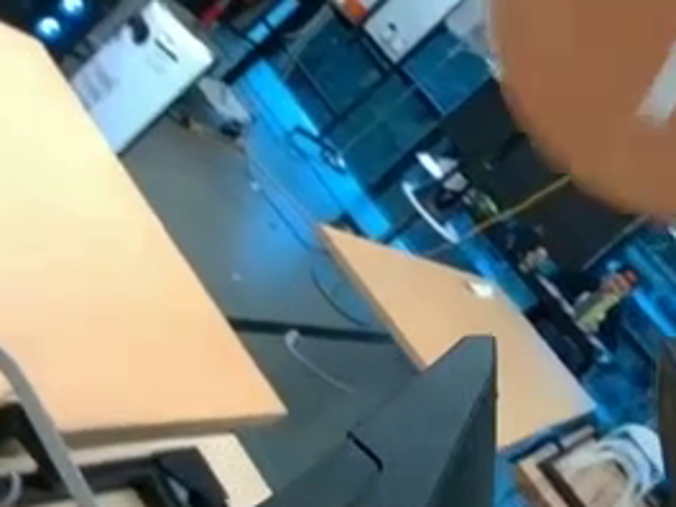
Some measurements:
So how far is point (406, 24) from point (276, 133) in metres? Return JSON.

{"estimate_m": 1.02}

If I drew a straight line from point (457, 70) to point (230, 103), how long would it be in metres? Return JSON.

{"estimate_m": 1.37}

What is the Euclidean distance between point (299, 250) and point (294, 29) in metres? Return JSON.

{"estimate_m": 1.37}

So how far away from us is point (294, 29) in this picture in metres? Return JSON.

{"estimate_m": 5.02}

